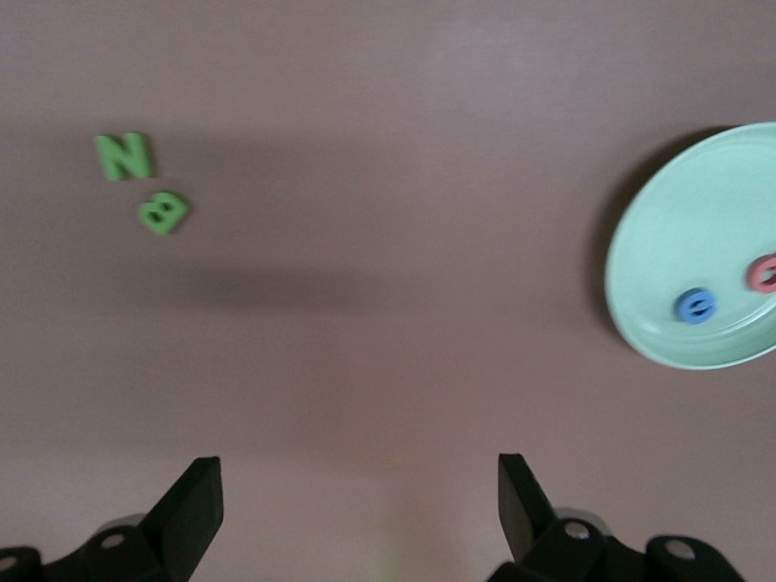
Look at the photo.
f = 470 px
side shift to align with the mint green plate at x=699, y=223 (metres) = 0.260 right
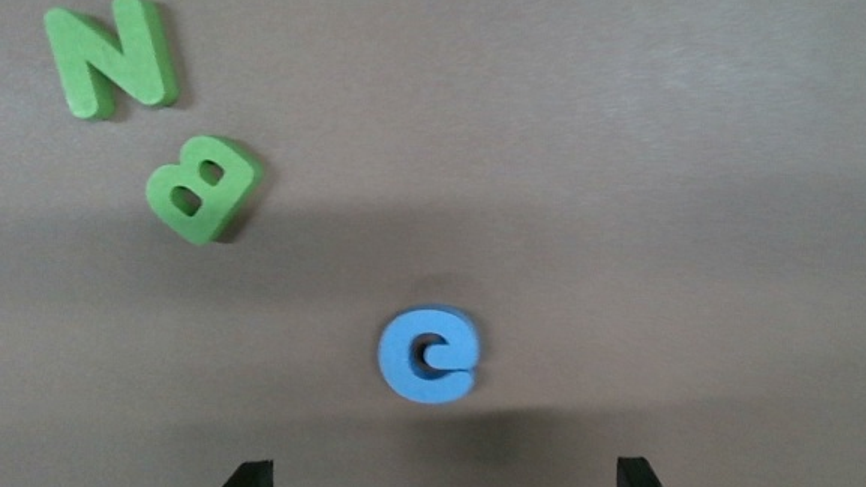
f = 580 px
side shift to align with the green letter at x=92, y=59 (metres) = 0.104 left
